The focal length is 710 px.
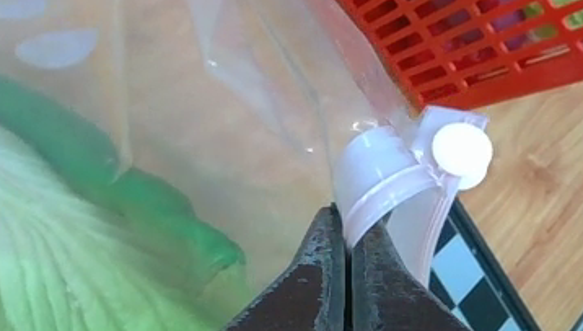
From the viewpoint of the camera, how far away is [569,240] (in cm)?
59.2

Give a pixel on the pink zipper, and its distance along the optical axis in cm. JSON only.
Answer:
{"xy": [381, 185], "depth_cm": 13.0}

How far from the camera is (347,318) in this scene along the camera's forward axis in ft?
0.329

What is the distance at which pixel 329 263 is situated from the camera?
0.371 ft

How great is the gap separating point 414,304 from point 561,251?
53.3 cm

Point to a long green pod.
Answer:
(80, 155)

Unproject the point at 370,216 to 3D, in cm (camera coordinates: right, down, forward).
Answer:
(1.5, 0.9, 12.9)

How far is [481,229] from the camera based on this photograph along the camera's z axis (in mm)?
545

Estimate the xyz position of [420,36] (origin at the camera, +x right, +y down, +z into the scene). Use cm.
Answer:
(9.1, -9.1, 48.6)

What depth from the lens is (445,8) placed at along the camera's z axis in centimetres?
44.5

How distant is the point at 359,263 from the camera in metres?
0.113

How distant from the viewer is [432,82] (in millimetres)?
501

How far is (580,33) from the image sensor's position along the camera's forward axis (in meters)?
0.385
